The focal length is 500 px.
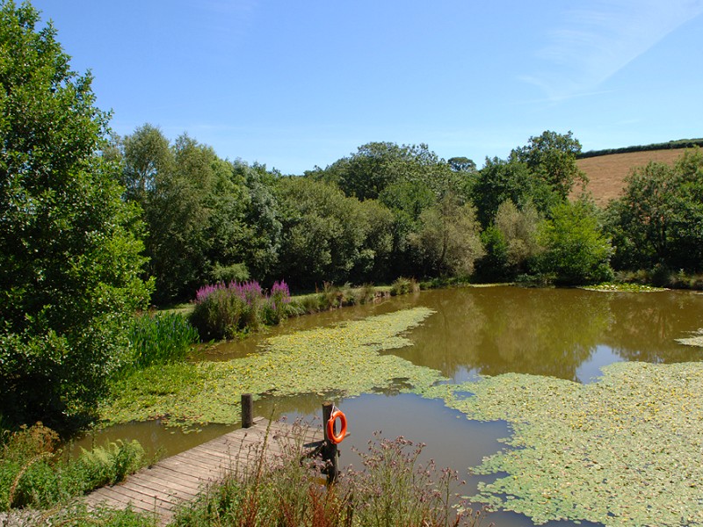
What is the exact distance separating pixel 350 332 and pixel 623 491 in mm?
10778

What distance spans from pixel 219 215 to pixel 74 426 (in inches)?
547

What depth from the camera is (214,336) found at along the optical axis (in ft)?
50.7

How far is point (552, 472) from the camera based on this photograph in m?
6.80

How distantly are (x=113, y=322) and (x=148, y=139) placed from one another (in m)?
12.7

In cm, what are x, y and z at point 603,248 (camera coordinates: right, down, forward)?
(1409, -86, 2791)

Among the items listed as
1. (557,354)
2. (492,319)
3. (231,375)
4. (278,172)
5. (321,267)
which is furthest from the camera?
(278,172)

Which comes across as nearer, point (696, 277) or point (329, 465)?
point (329, 465)

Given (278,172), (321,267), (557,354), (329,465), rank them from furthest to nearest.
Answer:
(278,172)
(321,267)
(557,354)
(329,465)

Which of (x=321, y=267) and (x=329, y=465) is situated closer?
(x=329, y=465)

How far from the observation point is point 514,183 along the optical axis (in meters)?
35.6

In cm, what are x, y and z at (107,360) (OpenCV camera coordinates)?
(-393, 157, 817)

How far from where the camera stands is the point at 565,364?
41.5 feet

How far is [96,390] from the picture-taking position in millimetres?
8231

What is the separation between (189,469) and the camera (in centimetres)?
636

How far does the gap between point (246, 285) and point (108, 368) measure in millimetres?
9064

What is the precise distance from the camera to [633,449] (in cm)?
740

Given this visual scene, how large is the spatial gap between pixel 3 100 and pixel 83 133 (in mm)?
1086

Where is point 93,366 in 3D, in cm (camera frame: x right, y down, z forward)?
(-403, 161, 792)

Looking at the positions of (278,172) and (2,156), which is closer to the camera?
(2,156)

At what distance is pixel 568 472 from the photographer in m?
6.75

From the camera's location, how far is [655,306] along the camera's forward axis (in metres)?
21.7

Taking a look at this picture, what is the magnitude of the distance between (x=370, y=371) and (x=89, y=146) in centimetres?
748
